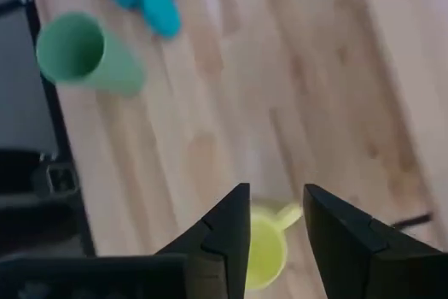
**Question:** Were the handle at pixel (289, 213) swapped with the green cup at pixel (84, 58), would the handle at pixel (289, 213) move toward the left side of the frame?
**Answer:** yes

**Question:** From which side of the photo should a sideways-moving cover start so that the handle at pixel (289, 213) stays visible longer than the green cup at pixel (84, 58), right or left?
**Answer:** left

